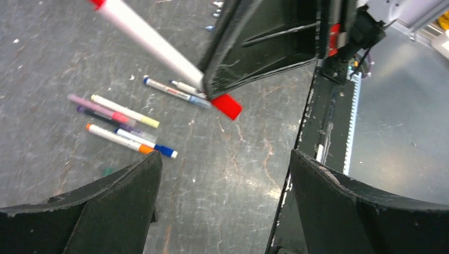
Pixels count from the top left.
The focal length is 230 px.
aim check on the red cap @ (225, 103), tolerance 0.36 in No
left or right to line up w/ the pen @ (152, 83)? Left
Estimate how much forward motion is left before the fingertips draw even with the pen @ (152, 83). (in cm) 26.1 cm
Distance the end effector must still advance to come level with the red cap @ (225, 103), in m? 0.028 m
